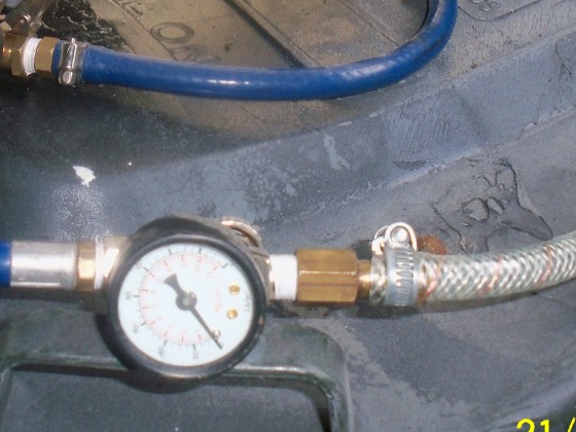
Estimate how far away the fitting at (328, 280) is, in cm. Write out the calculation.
Edges: (297, 277), (359, 276)
True span: about 1.9 cm
Span in pixels = sqrt((359 - 297)^2 + (277 - 276)^2) = 62 px
Focal length: about 1160 px
Depth = focal length * true span / span in pixels = 1160 * 1.9 / 62 = 35.5 cm
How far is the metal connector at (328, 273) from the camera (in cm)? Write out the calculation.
Edges: (297, 276), (359, 276)
True span: about 1.9 cm
Span in pixels = 359 - 297 = 62 px
Depth = focal length * true span / span in pixels = 1160 * 1.9 / 62 = 35.5 cm
